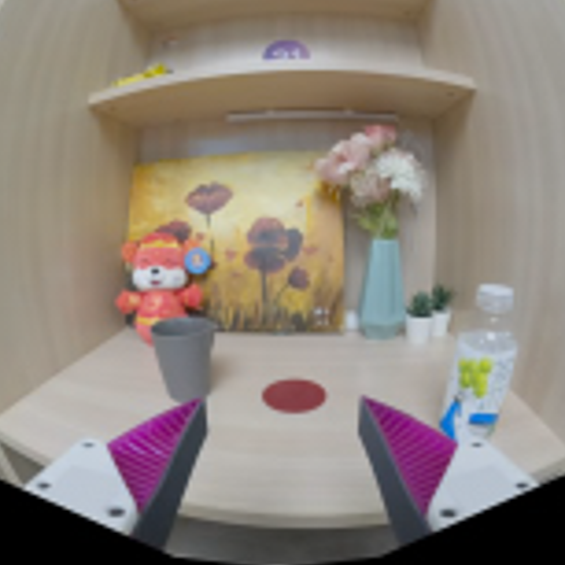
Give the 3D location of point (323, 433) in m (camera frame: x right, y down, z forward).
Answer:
(0.048, 0.176, 0.345)

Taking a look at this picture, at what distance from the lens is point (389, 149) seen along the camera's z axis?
0.570m

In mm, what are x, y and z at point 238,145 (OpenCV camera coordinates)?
(-106, -328, 725)

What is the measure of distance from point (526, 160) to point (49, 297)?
779 millimetres

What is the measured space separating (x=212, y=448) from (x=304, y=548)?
2.874 ft

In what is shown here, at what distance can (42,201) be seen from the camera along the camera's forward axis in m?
0.410

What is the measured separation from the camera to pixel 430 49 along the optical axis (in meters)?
0.569

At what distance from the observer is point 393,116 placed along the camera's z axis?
0.647 meters

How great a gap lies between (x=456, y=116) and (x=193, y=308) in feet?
2.305

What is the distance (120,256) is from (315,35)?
0.746 metres

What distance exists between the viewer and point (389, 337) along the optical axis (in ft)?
2.097

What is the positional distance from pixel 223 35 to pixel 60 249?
0.678 meters

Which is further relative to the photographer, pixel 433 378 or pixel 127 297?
pixel 127 297

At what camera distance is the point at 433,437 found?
0.347 feet

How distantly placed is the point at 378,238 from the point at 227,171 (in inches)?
14.36

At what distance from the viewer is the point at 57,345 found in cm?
45.9

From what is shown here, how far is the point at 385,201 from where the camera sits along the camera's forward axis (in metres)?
0.591

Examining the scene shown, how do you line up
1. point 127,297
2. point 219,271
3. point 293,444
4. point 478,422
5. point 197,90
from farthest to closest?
1. point 219,271
2. point 127,297
3. point 197,90
4. point 293,444
5. point 478,422

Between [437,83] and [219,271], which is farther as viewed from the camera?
[219,271]

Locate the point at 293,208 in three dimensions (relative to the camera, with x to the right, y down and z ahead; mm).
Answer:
(24, -158, 679)

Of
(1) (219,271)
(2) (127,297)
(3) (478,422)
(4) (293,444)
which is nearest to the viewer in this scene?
(3) (478,422)

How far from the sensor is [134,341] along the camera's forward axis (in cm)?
63.4

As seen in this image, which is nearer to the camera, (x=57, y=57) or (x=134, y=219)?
(x=57, y=57)
